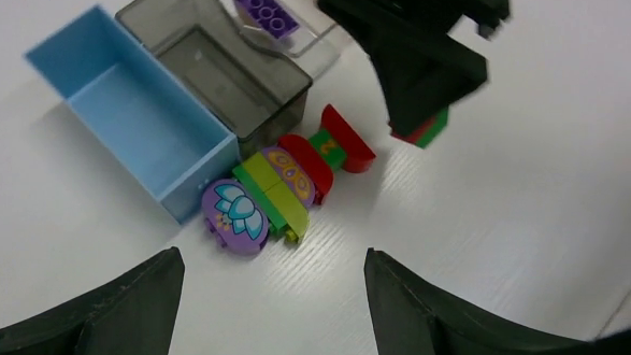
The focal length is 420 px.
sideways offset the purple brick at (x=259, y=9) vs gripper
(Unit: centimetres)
I'd say 2.1 centimetres to the left.
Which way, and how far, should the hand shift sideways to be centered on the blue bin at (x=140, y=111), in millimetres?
Roughly 131 millimetres to the left.
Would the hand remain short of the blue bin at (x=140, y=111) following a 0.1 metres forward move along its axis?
yes
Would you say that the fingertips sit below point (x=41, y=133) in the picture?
Yes.
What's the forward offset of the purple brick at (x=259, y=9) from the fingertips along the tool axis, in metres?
0.326 metres along the approach axis.
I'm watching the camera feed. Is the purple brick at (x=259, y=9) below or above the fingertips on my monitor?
The purple brick at (x=259, y=9) appears above the fingertips in the photo.
